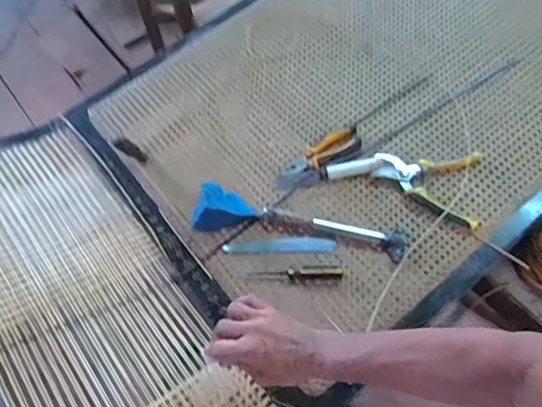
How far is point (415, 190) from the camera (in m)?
0.79
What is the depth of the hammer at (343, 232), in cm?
78.5
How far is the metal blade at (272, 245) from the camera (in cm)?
78.9
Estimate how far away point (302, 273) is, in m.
0.75
